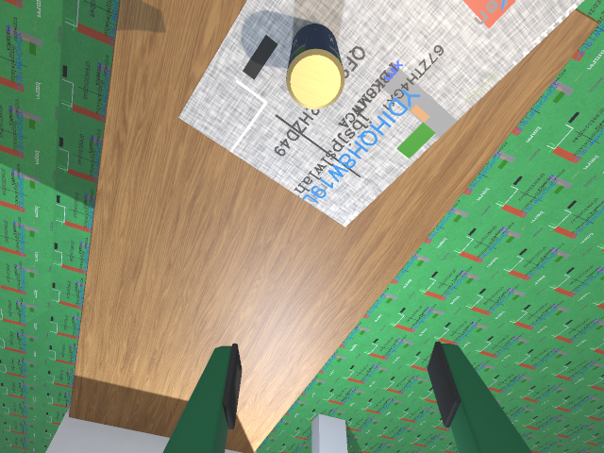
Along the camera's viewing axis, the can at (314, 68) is 0.33 metres out.
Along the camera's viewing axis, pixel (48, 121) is 1.30 metres out.
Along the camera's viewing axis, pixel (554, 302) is 1.79 metres out.
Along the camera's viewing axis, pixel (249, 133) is 0.51 metres out.
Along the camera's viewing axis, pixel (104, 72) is 1.20 metres out.
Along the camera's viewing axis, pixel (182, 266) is 0.66 metres out.
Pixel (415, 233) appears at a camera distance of 0.61 metres.
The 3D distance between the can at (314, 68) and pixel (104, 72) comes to 1.13 metres.
